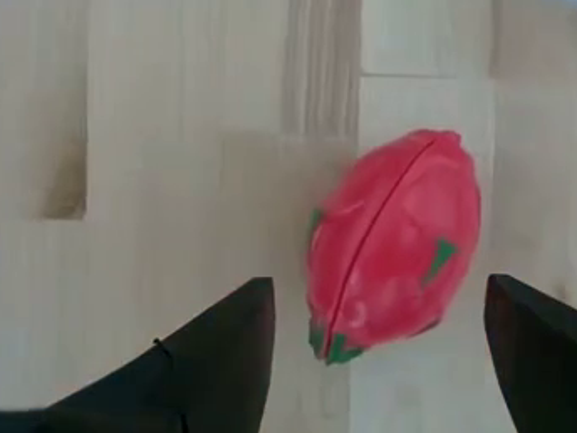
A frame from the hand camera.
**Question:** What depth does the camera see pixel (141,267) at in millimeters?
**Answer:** About 193 mm.

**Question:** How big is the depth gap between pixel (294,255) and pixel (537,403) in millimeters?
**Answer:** About 107 mm.

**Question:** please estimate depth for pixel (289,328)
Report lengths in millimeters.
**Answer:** About 191 mm.

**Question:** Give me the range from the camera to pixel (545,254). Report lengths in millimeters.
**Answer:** About 183 mm.

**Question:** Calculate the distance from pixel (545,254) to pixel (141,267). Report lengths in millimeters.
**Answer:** About 141 mm.

